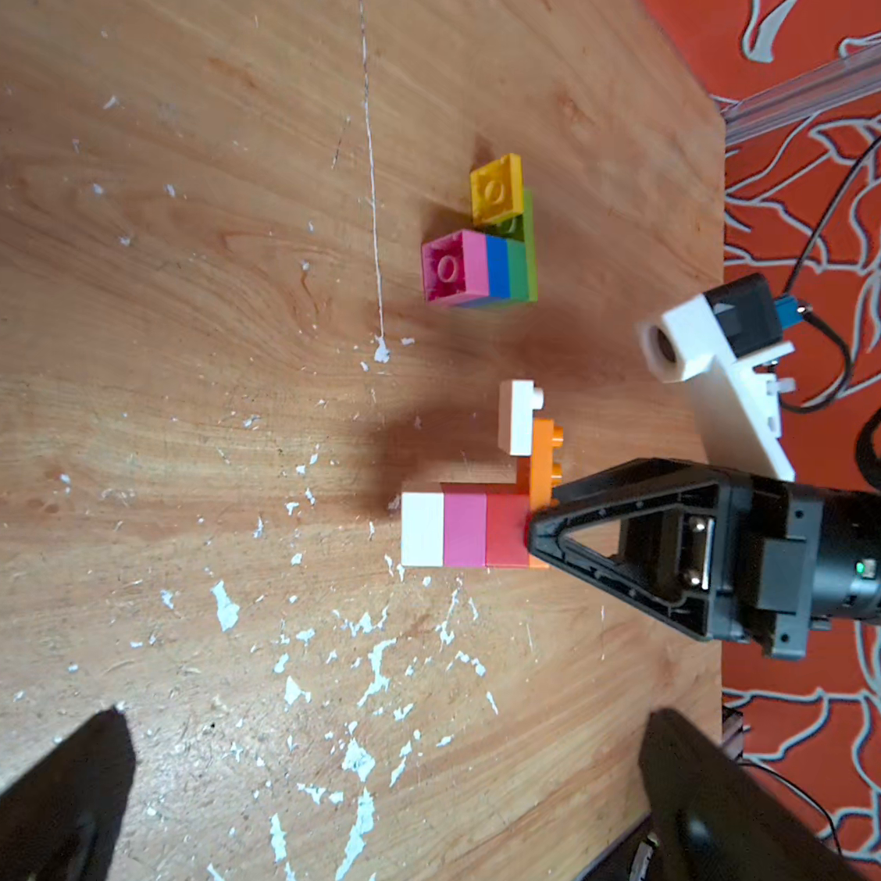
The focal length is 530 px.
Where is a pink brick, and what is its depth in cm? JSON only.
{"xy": [456, 262], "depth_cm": 28.7}
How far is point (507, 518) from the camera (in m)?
0.24
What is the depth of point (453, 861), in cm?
30.9
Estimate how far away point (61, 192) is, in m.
0.18
